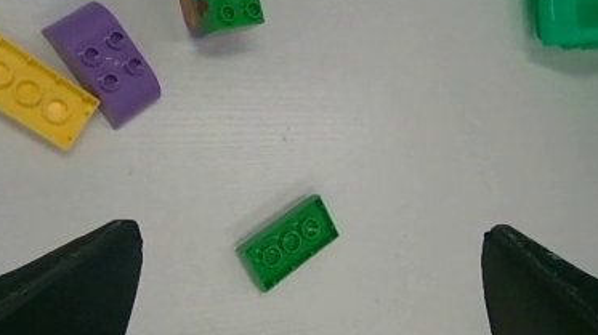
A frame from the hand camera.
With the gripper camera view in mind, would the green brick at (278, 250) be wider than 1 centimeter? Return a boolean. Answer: True
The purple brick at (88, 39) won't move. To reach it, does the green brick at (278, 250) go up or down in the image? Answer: Up.
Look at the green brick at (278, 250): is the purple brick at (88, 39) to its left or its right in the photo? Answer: Left.
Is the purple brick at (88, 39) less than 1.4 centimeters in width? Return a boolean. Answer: False
